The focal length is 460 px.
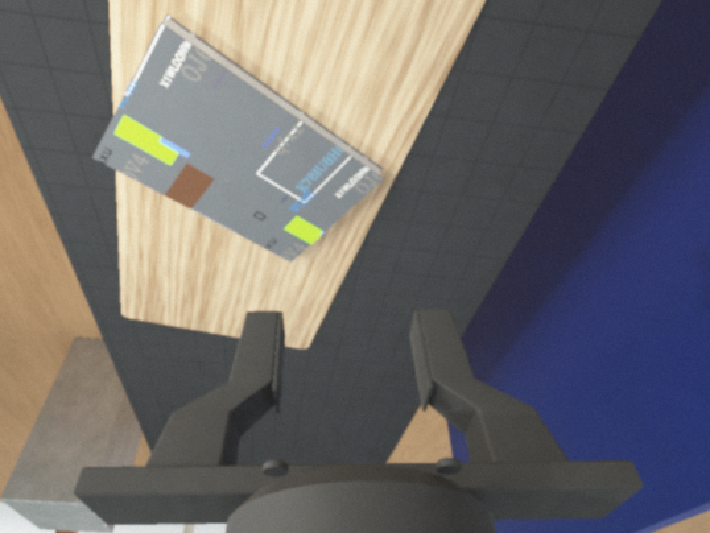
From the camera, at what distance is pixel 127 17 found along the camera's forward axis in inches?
13.30

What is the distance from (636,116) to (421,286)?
1.286 ft

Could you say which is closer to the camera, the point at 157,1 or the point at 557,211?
the point at 157,1

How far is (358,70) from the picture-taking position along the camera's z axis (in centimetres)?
37.5

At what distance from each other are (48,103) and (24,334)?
6.860ft

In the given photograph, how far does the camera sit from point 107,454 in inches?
70.17

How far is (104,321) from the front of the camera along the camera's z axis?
0.63 meters

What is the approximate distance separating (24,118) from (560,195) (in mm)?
786

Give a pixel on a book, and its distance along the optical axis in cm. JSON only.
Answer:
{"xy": [231, 147], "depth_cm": 40.5}

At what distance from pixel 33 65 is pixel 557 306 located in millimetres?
789

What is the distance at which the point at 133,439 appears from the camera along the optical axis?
2.10 m

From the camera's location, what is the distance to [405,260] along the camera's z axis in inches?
21.66

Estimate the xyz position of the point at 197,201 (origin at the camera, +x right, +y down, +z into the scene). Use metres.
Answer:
(-0.156, -0.065, 0.450)

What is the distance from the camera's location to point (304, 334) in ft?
2.16

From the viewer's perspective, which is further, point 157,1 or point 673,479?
point 673,479

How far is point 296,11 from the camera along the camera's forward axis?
0.34m

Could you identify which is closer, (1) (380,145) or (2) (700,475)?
(1) (380,145)

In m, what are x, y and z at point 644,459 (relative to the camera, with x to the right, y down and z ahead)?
(0.355, 0.237, 0.598)
